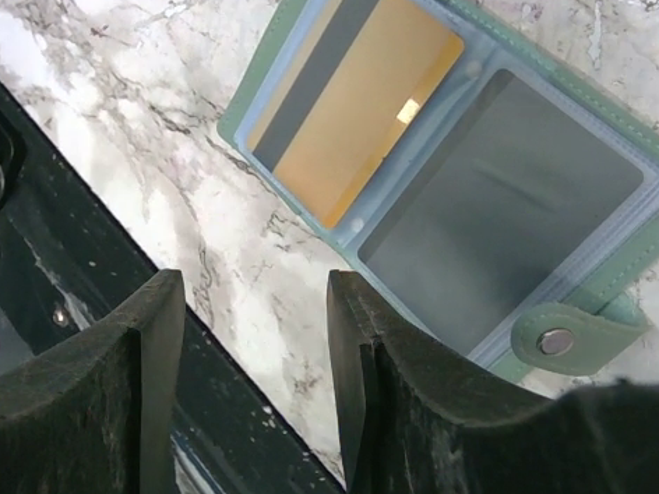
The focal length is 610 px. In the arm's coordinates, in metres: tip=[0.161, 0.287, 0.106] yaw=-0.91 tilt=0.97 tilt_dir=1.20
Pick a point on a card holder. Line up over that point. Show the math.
Card holder: pixel (487, 187)
Where the gripper would land: (406, 239)
Error right in the picture ≈ 0.029 m
Error up in the picture ≈ 0.019 m
Picture right, in the arm's axes = (cos(yaw), sin(yaw)) = (cos(-0.91), sin(-0.91)) = (0.614, -0.790)
Picture up, in the arm's axes = (-sin(yaw), cos(yaw)) = (0.790, 0.614)
Move = error right * picture right + error up * picture up = 0.029 * (0.614, -0.790) + 0.019 * (0.790, 0.614) = (0.033, -0.011) m
New position = tip + move = (0.161, 0.287) + (0.033, -0.011) = (0.194, 0.276) m
Length of the move = sqrt(0.033^2 + (-0.011)^2) = 0.035 m
Lined up before moving (within 0.02 m)? 0.035 >= 0.02, so no
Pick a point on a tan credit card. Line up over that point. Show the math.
Tan credit card: pixel (377, 56)
Where the gripper would land: (406, 239)
Error right in the picture ≈ -0.009 m
Error up in the picture ≈ 0.064 m
Picture right, in the arm's axes = (cos(yaw), sin(yaw)) = (cos(-0.91), sin(-0.91)) = (0.614, -0.790)
Picture up, in the arm's axes = (-sin(yaw), cos(yaw)) = (0.790, 0.614)
Move = error right * picture right + error up * picture up = -0.009 * (0.614, -0.790) + 0.064 * (0.790, 0.614) = (0.045, 0.046) m
New position = tip + move = (0.161, 0.287) + (0.045, 0.046) = (0.206, 0.333) m
Length of the move = sqrt(0.045^2 + 0.046^2) = 0.064 m
Lined up before moving (within 0.02 m)? 0.064 >= 0.02, so no
